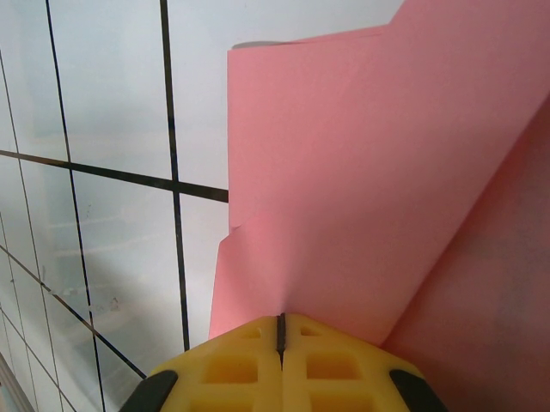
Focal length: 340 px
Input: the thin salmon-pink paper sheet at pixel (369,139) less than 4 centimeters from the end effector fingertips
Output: no
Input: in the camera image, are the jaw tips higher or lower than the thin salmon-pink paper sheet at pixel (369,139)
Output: lower
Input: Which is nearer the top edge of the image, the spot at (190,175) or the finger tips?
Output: the spot at (190,175)
